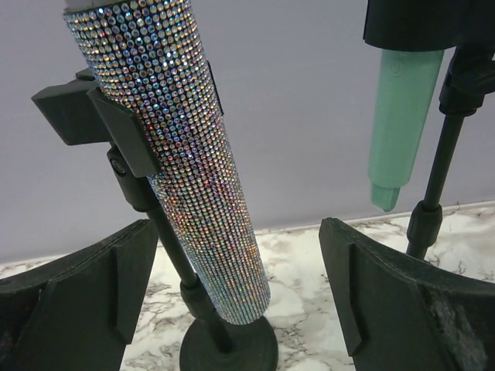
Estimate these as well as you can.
### Would a robot that believes the mint microphone near (402,116) is further left than the rhinestone microphone near (192,154) in this view be mistaken?
yes

### If the mint microphone near (402,116) is ranked as more distant from the camera than the rhinestone microphone near (192,154), is that ranking wrong or correct?
correct

### From the camera's perspective, is 'to the left of the rhinestone microphone near (192,154)' a wrong description of where the mint microphone near (402,116) is?
yes

